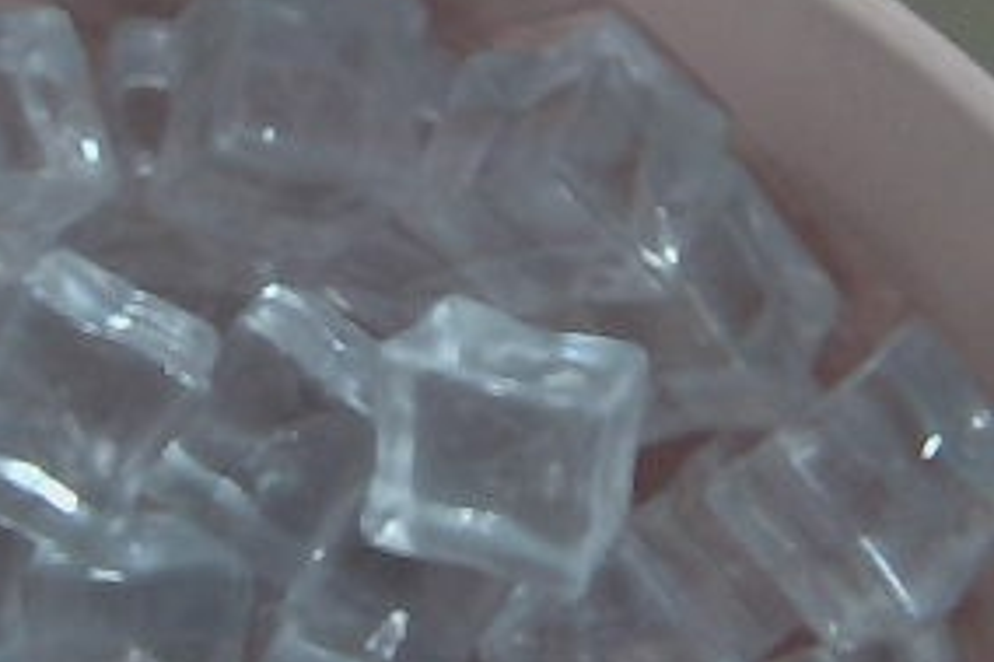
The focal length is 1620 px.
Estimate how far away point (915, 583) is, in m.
0.161
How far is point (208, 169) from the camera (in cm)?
15.3
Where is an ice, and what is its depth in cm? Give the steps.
Location: (502, 418)
Opposite edges: (374, 410), (632, 476)
Size in pixels = sqrt((632 - 374)^2 + (476 - 410)^2) = 266 px
Actual size ≈ 2.6 cm
Distance = focal length * actual size / size in pixels = 1620 * 2.6 / 266 = 15.8 cm
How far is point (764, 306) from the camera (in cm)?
15.7
